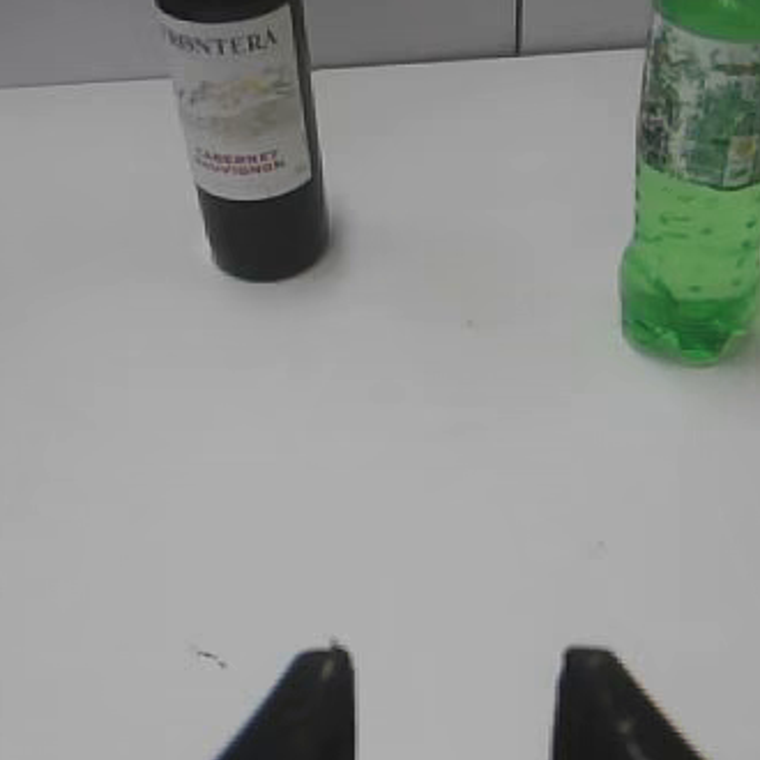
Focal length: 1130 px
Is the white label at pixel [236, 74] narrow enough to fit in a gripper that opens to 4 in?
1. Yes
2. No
1
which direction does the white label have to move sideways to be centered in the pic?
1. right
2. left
1
